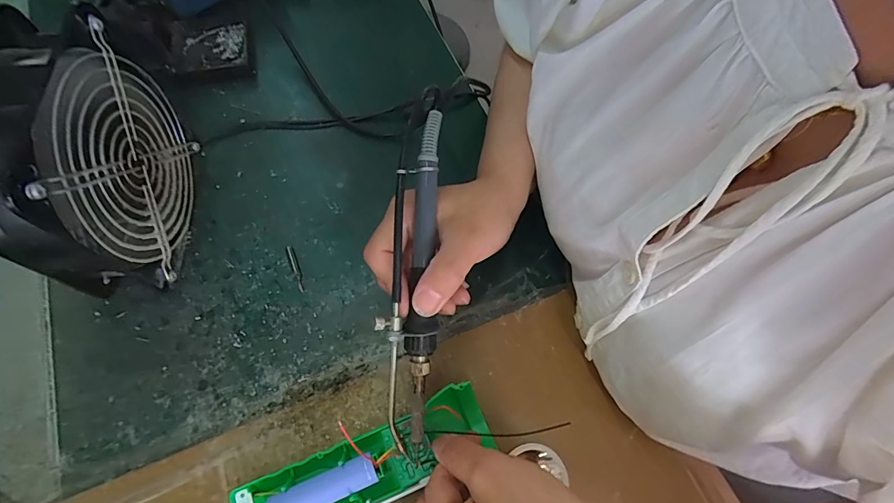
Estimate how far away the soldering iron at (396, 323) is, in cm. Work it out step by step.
Edge pixels: (418, 97), (411, 457)
Physical span across the view ≈ 21.7 cm
Apparent span = √((418 - 411)² + (457 - 97)²) = 360 px
Focal length ≈ 440 px
Distance = focal length × physical span / apparent span = 440 × 21.7 / 360 = 26.5 cm
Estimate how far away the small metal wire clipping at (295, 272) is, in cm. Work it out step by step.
Edge pixels: (287, 245), (303, 292)
Physical span across the view ≈ 3.9 cm
Apparent span = √((303 - 287)² + (292 - 245)²) = 50 px
Distance = focal length × physical span / apparent span = 440 × 3.9 / 50 = 34.3 cm
